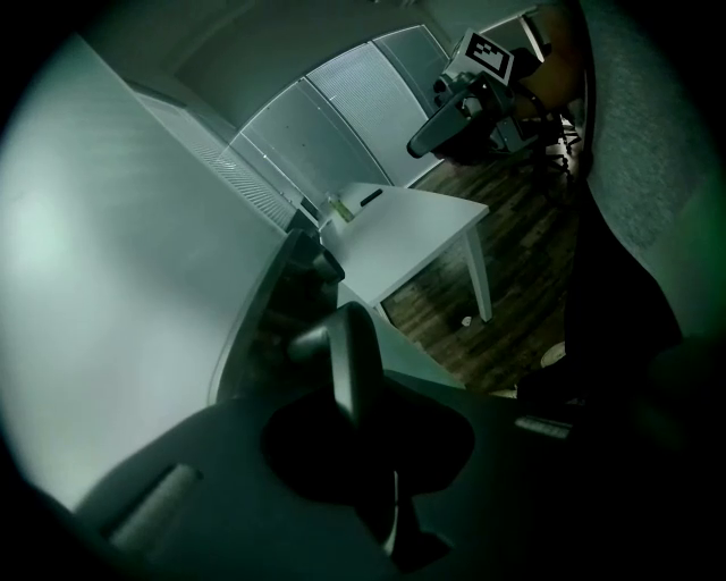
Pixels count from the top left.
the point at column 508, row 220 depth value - 1.06 m
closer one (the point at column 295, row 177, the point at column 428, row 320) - the point at column 428, row 320
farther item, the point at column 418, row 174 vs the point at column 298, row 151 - the point at column 418, row 174
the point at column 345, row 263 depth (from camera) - 0.71 m
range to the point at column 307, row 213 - 1.50 m
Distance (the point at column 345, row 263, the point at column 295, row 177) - 2.23 m
